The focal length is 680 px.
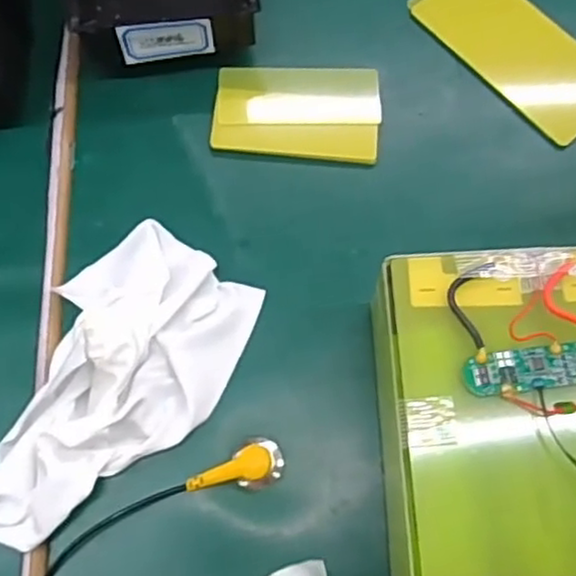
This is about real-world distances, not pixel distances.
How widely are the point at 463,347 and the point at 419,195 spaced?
0.423ft

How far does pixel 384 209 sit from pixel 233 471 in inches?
6.36

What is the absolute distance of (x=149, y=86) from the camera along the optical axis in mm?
411

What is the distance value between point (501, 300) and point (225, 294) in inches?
5.79

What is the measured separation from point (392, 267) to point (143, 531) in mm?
167

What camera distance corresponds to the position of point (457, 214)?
381 millimetres

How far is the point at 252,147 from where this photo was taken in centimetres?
39.6

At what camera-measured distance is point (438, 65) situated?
16.21 inches

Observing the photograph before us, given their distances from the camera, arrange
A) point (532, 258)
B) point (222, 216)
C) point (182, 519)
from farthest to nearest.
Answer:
point (222, 216)
point (182, 519)
point (532, 258)

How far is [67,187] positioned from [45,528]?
17.6cm

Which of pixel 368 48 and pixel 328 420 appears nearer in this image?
pixel 328 420

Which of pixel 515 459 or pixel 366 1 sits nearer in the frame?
pixel 515 459

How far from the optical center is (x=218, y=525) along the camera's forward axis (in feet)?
1.09

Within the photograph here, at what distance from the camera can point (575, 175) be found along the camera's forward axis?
39.1 cm

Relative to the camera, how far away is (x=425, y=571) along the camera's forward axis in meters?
0.26

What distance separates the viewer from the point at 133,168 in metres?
0.39

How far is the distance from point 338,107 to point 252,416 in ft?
0.61

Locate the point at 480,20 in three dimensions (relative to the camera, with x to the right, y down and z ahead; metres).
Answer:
(0.126, -0.176, 0.423)

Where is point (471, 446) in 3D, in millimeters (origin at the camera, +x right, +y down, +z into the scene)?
(74, 63, 271)

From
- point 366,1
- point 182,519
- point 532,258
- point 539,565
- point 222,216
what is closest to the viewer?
point 539,565

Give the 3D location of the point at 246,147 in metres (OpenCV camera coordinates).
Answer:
(-0.024, -0.082, 0.396)

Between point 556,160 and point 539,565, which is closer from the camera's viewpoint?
point 539,565

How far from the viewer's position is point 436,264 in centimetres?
29.8
